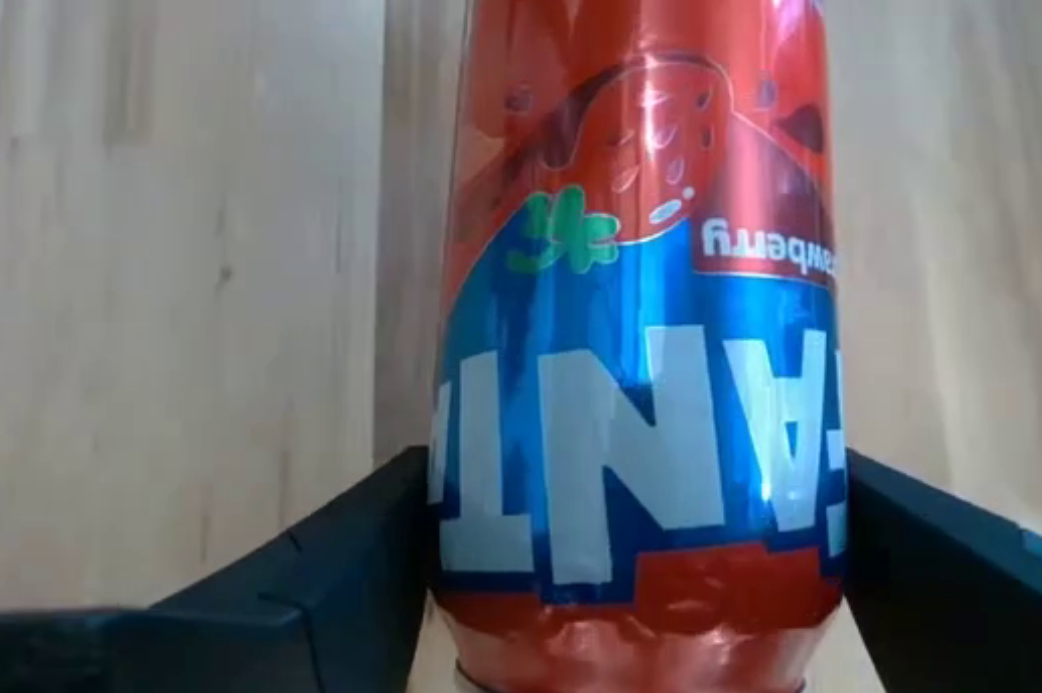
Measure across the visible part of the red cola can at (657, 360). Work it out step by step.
Physical size ≈ 5.4 cm
Endpoints: (440, 360), (839, 360)
Size in pixels = 839 - 440 = 399 px
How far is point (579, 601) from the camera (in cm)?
7.5
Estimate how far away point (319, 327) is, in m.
0.13
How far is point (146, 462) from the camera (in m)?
0.12
